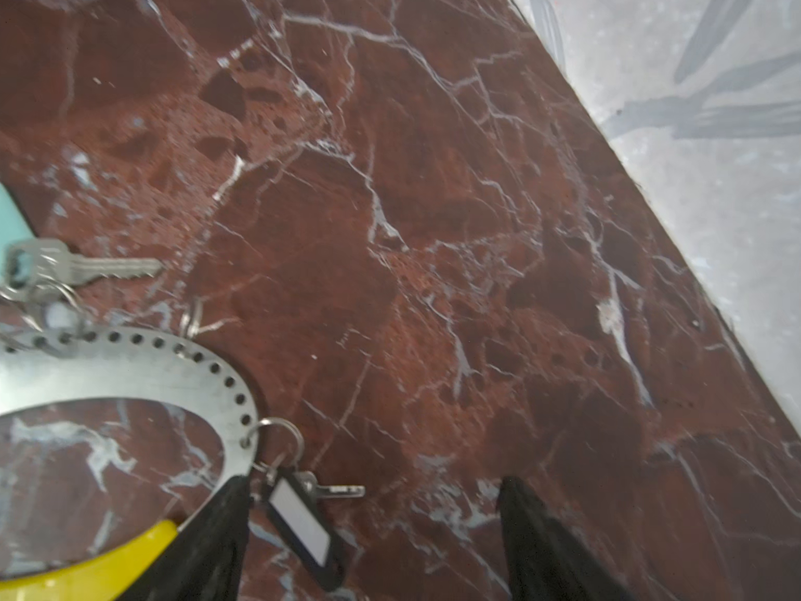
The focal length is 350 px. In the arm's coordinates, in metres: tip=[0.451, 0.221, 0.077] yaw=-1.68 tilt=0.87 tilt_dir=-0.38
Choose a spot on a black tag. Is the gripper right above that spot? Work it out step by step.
Black tag: pixel (300, 522)
Going straight down, the gripper lands at: (321, 471)
Error right in the image: about -0.009 m
Error up in the image: about -0.015 m
Image right, in the arm's axes = (cos(yaw), sin(yaw)) = (cos(-1.68), sin(-1.68)) = (-0.109, -0.994)
Image up, in the arm's axes = (-sin(yaw), cos(yaw)) = (0.994, -0.109)
Move = error right * image right + error up * image up = -0.009 * (-0.109, -0.994) + (-0.015) * (0.994, -0.109) = (-0.014, 0.011) m
Goal = tip + move = (0.451, 0.221) + (-0.014, 0.011) = (0.437, 0.232) m
Length of the move = sqrt((-0.014)^2 + 0.011^2) = 0.018 m
Lined up (within 0.02 m)? 0.018 < 0.02, so yes
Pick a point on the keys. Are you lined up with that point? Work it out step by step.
Keys: pixel (46, 263)
Going straight down, the gripper lands at: (321, 471)
Error right in the image: about -0.117 m
Error up in the image: about 0.076 m
Image right, in the arm's axes = (cos(yaw), sin(yaw)) = (cos(-1.68), sin(-1.68)) = (-0.109, -0.994)
Image up, in the arm's axes = (-sin(yaw), cos(yaw)) = (0.994, -0.109)
Move = error right * image right + error up * image up = -0.117 * (-0.109, -0.994) + 0.076 * (0.994, -0.109) = (0.088, 0.108) m
Goal = tip + move = (0.451, 0.221) + (0.088, 0.108) = (0.539, 0.329) m
Length of the move = sqrt(0.088^2 + 0.108^2) = 0.139 m
Lined up (within 0.02 m)? 0.139 >= 0.02, so no
